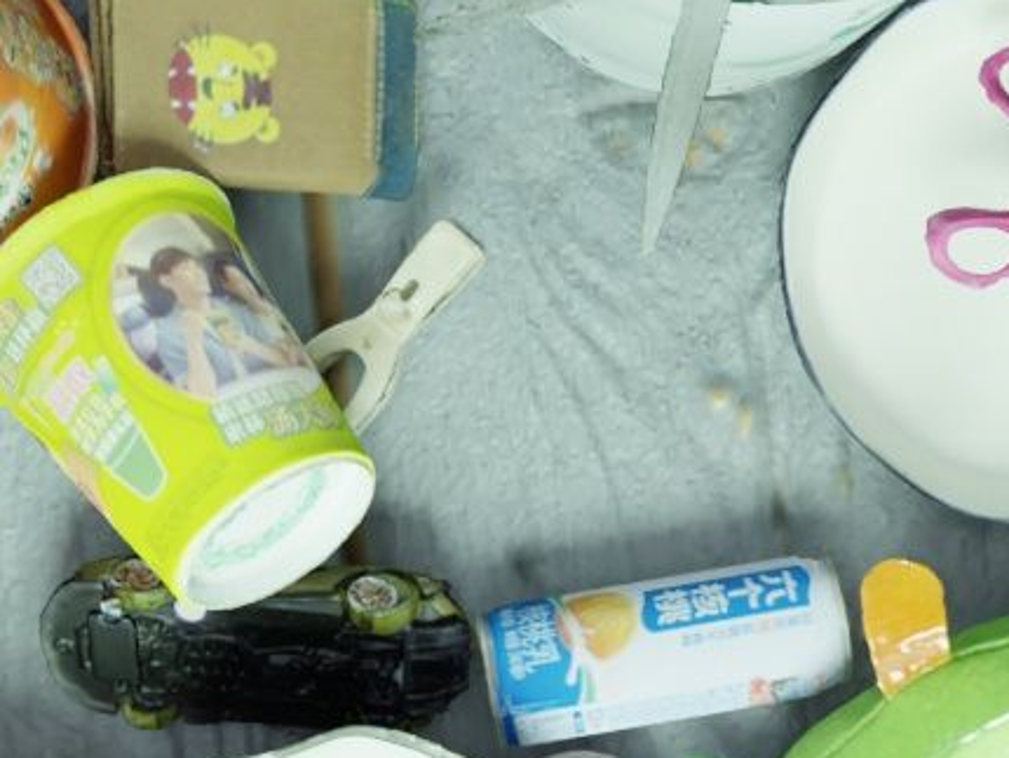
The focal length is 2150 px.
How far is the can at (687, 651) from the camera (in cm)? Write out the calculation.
Edges: (487, 682), (848, 618)
Actual size ≈ 13.7 cm
Size in pixels = √((848 − 487)² + (682 − 618)²) = 367 px
Distance from the camera = focal length × actual size / size in pixels = 2150 × 13.7 / 367 = 80.3 cm
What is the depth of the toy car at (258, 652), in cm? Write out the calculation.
Edges: (39, 636), (476, 658)
Actual size ≈ 16.2 cm
Size in pixels = √((476 − 39)² + (658 − 636)²) = 438 px
Distance from the camera = focal length × actual size / size in pixels = 2150 × 16.2 / 438 = 79.5 cm
